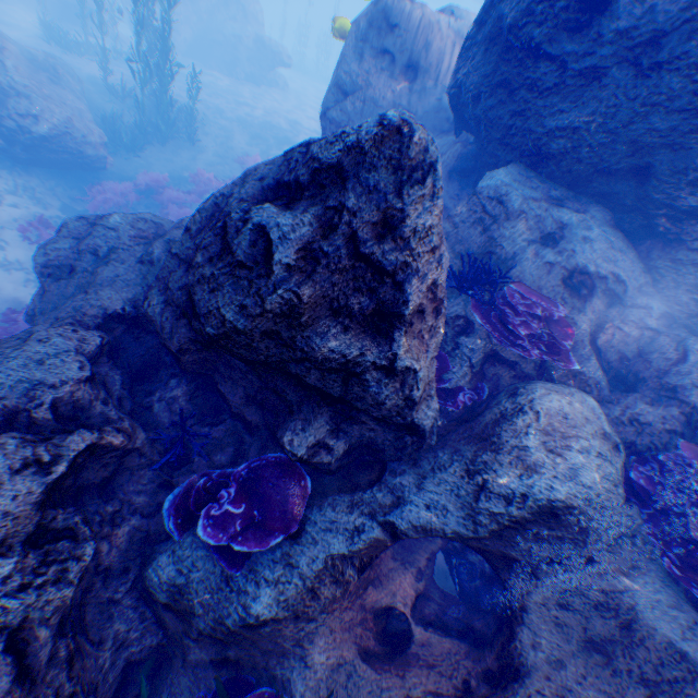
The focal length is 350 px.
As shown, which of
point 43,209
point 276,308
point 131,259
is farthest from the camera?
point 43,209

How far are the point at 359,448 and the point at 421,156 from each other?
9.92 feet

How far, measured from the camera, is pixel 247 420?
436cm

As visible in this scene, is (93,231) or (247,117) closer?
(93,231)

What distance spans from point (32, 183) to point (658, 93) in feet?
54.4

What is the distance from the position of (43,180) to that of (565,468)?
1697 centimetres

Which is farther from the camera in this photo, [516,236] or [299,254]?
[516,236]

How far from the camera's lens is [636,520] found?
13.1 ft

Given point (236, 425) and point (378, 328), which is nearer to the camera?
point (378, 328)

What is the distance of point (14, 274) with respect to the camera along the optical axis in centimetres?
943

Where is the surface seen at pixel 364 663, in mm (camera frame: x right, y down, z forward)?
(166, 3295, 3654)

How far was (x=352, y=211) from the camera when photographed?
9.08 feet

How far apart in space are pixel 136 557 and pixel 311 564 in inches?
69.7

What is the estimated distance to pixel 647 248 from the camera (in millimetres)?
5469

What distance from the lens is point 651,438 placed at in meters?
4.61

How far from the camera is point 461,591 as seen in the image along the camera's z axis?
5.18 metres

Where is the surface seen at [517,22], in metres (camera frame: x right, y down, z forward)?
(2.55, -4.95, 5.29)

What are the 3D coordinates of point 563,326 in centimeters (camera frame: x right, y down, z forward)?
(286, -30, 466)

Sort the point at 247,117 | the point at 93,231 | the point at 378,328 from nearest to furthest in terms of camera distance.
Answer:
the point at 378,328 → the point at 93,231 → the point at 247,117

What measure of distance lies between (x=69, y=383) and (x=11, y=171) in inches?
527

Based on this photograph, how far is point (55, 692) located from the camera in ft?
7.75

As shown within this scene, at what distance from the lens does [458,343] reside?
198 inches

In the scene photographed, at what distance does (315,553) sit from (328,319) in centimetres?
227
